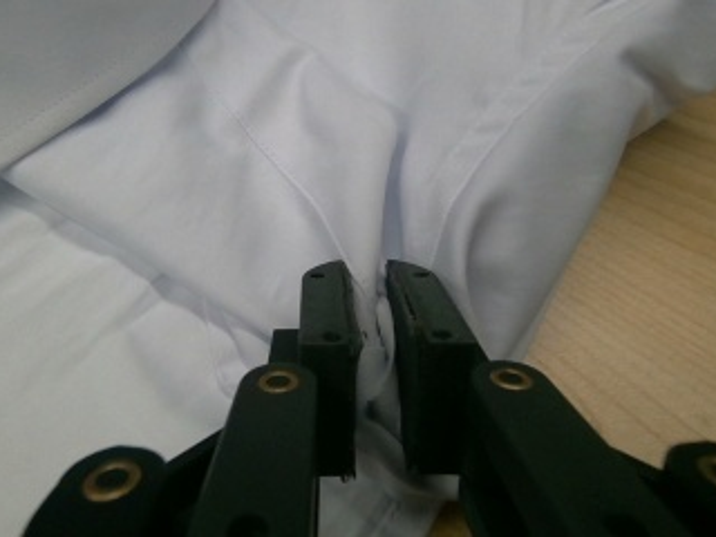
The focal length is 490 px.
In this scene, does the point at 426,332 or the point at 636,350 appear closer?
the point at 426,332

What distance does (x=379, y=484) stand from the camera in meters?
0.080

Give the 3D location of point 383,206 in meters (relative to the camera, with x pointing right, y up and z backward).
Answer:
(0.005, 0.014, -0.108)

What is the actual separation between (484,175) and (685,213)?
0.222ft

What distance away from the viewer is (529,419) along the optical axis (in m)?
0.064

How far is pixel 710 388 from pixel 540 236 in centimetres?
5.6

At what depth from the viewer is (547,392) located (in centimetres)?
6.8

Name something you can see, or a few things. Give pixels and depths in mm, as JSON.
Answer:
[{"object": "fabric", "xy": [374, 321], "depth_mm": 92}]

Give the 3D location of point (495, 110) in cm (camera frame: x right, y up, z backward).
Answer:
(3.3, 3.9, -12.2)

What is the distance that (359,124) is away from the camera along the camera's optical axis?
123 millimetres

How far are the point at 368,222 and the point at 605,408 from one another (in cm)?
6.7

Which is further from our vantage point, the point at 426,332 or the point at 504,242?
the point at 504,242

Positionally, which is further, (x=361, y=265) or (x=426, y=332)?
(x=361, y=265)

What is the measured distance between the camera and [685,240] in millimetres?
132

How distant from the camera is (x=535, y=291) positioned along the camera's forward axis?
0.098 m

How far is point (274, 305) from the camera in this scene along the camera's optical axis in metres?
0.095

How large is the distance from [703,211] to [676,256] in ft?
0.057

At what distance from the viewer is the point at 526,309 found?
96 mm
